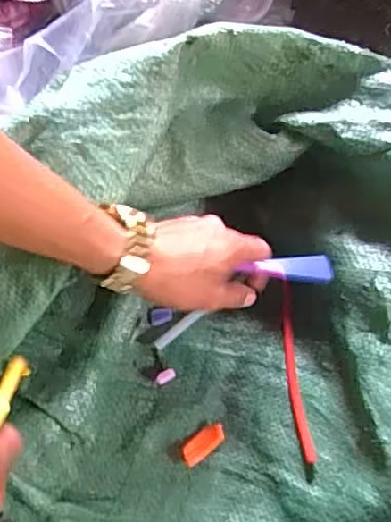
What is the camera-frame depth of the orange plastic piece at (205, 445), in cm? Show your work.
Opposite edges: (182, 460), (223, 426)
Real size across the line of sight ~ 4.8 cm
Size in the image = sqrt((223 - 182)**2 + (460 - 426)**2) = 53 px
Focal length ~ 610 px
Distance from the camera = focal length * real size / size in the image = 610 * 4.8 / 53 = 55.2 cm
